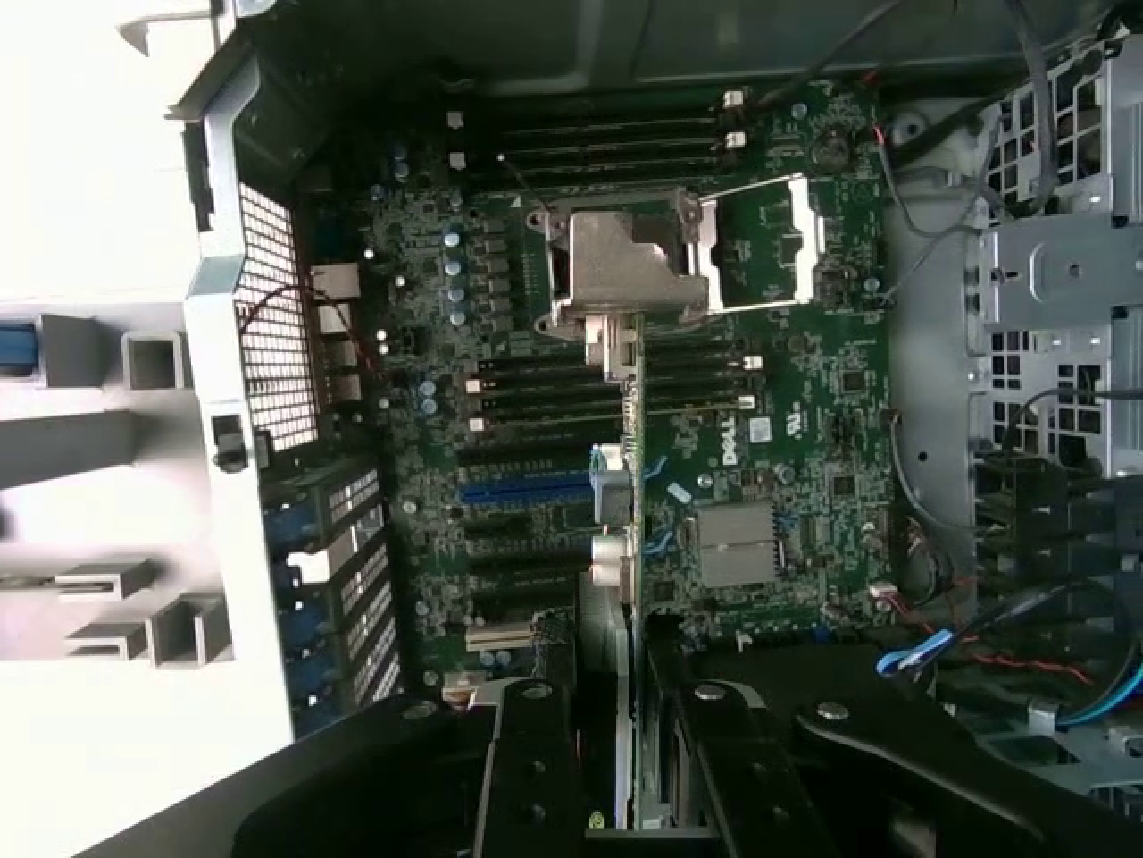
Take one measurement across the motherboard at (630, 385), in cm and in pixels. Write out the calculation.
Real size ~ 29.0 cm
Endpoints: (361, 401), (887, 371)
Apparent size = sqrt((887 - 361)**2 + (401 - 371)**2) = 527 px
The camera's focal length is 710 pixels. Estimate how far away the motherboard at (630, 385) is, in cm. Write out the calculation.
Distance = focal length * real size / apparent size = 710 * 29.0 / 527 = 39.1 cm
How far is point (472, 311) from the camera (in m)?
0.381
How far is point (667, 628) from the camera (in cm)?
13.9
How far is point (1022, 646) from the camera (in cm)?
33.8
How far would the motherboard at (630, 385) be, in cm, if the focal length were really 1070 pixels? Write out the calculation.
Distance = focal length * real size / apparent size = 1070 * 29.0 / 527 = 58.9 cm
